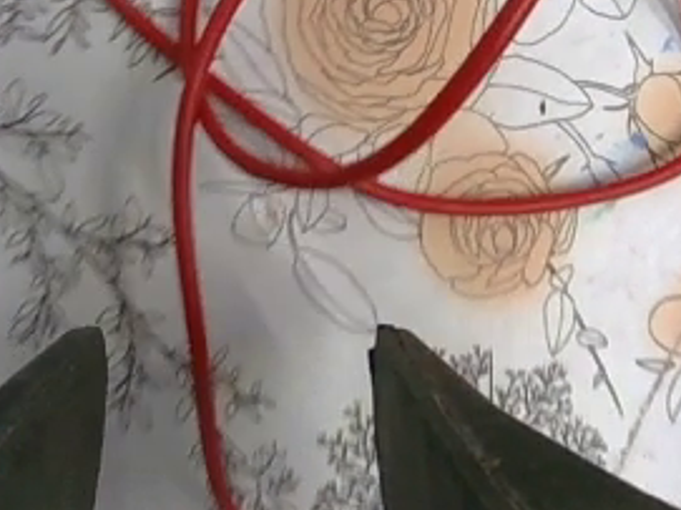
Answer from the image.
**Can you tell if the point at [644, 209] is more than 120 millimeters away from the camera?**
Yes

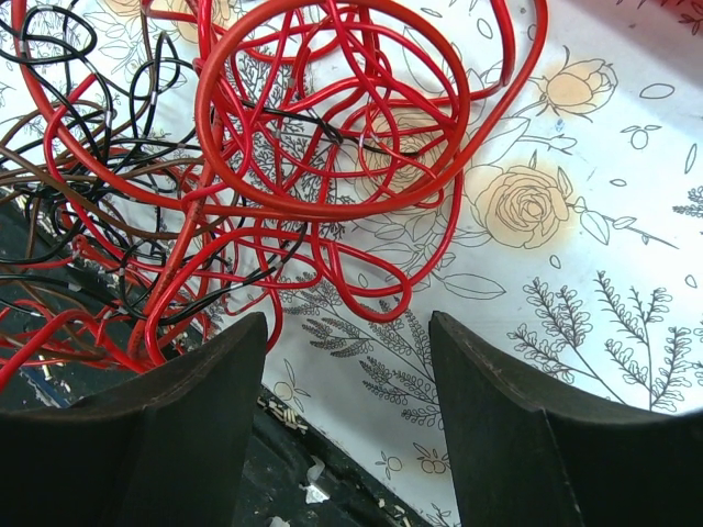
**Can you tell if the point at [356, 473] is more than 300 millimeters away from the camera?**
No

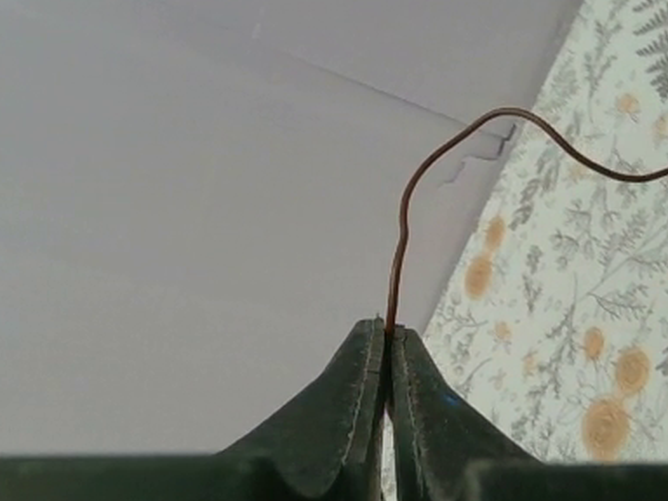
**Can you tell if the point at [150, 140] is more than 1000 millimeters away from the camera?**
No

